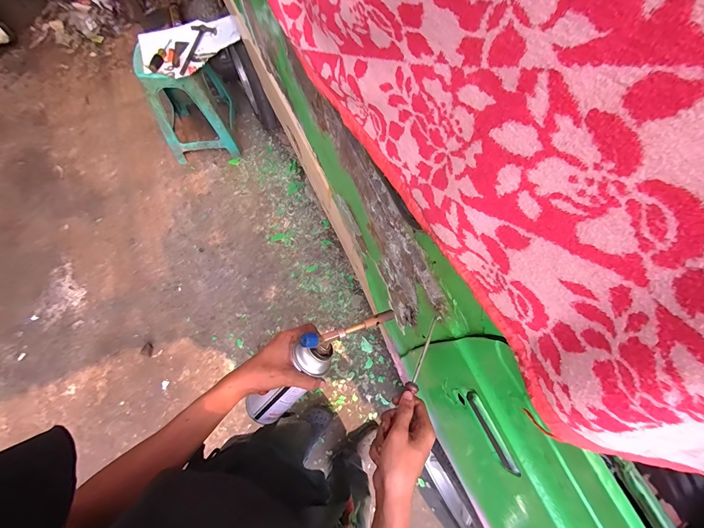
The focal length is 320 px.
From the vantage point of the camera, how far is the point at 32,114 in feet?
5.52

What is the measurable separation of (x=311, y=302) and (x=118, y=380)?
84.4 cm

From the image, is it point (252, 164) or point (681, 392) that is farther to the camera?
point (252, 164)

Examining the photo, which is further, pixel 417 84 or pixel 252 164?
pixel 252 164

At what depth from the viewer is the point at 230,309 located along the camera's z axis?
1.41 meters

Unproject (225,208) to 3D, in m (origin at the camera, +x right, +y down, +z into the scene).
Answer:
(-0.616, -0.270, 1.549)

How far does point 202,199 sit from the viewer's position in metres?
1.56

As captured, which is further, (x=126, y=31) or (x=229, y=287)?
(x=126, y=31)

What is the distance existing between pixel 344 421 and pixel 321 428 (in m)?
0.10

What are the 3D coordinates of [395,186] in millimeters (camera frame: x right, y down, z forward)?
(66, -118, 479)

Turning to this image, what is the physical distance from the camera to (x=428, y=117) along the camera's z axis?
0.37 metres

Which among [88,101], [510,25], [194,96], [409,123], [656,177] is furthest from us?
[88,101]

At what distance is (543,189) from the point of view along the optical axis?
26.8 centimetres

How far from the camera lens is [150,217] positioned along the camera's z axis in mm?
1525

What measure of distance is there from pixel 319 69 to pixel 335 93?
0.221ft

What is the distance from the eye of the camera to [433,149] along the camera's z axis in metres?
0.38

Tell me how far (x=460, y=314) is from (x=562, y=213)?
0.814 feet

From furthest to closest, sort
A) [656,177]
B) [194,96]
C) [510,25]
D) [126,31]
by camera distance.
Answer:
1. [126,31]
2. [194,96]
3. [510,25]
4. [656,177]

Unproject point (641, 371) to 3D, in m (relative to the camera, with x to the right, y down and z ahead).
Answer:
(0.211, 0.078, 0.231)

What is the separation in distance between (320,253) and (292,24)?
97.5 centimetres

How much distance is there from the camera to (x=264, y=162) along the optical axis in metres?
1.64

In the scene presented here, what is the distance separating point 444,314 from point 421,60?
34.7cm

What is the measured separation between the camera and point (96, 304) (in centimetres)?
139.5
